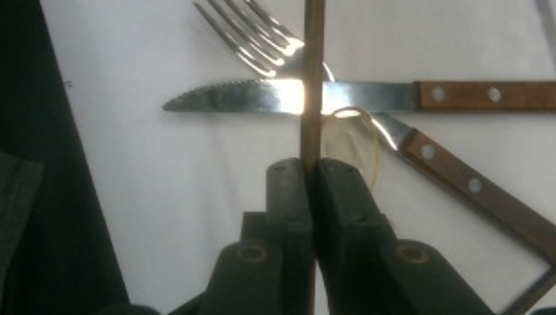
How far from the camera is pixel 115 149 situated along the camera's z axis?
163mm

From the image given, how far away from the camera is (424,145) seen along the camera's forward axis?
172mm

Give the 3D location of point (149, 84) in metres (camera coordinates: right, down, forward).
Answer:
(-0.054, -0.031, 0.166)

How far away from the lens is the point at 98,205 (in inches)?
6.35

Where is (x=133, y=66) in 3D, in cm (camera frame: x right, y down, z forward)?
(-6.1, -3.8, 16.5)

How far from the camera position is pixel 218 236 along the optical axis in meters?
0.167

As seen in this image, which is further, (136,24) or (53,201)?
(53,201)

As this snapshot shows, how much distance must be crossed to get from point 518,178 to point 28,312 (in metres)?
0.259

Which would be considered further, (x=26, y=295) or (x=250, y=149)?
(x=26, y=295)

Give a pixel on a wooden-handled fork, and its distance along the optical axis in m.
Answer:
(254, 28), 0.174 m

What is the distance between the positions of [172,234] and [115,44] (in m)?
0.083

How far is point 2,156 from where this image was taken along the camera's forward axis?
0.201 m

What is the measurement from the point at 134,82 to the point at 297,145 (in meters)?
0.074

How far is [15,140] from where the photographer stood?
20.1 centimetres

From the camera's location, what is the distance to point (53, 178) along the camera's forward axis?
20.3 centimetres

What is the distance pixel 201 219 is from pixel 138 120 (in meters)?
0.050

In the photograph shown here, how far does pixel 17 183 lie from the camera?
20.1 centimetres

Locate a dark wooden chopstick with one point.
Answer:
[312,38]

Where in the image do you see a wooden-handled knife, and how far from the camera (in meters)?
[509, 95], 0.178 meters

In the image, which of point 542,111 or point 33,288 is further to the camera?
point 33,288
